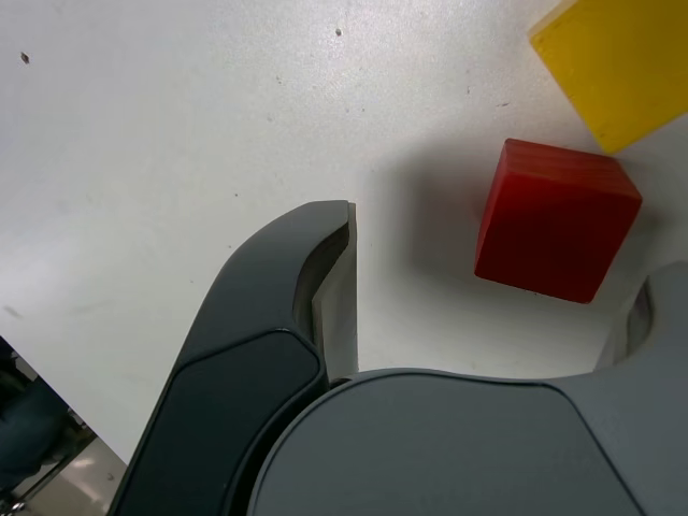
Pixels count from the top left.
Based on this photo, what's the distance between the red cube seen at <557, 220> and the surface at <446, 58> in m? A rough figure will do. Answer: 0.07 m
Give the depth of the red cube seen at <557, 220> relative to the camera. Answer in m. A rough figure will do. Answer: 0.13 m
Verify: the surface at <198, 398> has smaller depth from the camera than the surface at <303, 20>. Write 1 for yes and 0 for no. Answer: 1
